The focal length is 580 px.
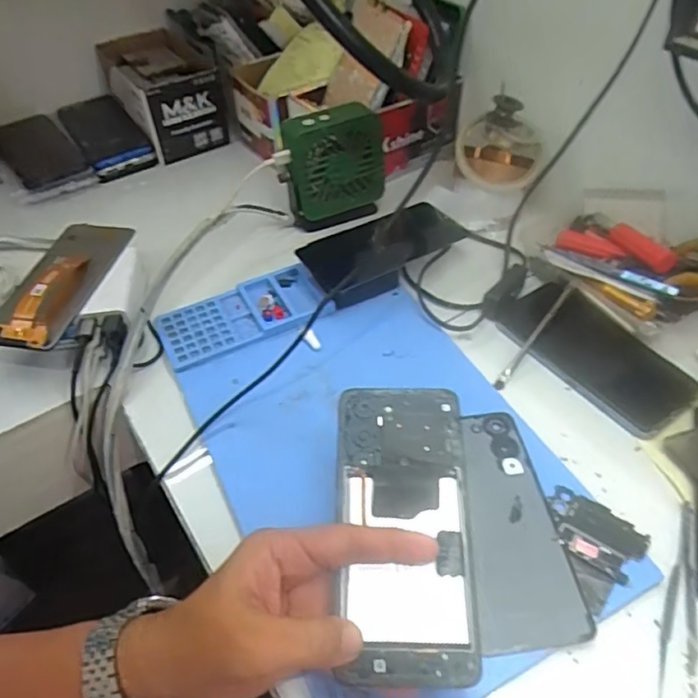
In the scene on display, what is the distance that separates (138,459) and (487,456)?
0.338m

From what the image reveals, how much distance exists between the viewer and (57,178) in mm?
663

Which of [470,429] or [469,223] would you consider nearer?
[470,429]

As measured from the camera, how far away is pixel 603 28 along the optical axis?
0.399 meters

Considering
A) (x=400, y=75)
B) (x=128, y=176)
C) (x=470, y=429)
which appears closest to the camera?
(x=470, y=429)

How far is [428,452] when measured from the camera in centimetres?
35.0

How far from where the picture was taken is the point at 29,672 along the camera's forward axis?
12.97 inches

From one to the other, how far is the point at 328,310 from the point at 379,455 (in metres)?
0.191

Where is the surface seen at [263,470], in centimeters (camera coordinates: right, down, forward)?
(-6.5, 9.2, 44.2)

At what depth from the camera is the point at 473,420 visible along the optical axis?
434mm

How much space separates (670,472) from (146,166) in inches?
25.32

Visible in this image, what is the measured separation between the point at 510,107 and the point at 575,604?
1.431ft

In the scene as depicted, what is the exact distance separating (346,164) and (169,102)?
246mm

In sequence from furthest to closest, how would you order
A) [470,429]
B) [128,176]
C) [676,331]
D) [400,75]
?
1. [128,176]
2. [400,75]
3. [676,331]
4. [470,429]

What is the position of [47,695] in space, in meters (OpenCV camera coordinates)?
(-0.169, 0.194, 0.325)

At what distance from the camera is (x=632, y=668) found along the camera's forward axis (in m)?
0.328

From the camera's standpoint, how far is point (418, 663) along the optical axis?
29.7cm

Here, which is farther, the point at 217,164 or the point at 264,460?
the point at 217,164

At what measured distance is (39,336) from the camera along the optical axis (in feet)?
1.492

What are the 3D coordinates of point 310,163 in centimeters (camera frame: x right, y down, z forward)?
(-3.6, -17.7, 55.5)

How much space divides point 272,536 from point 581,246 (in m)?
0.409

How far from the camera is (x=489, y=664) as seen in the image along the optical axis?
32.5cm

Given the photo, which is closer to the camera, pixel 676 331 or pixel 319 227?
pixel 676 331
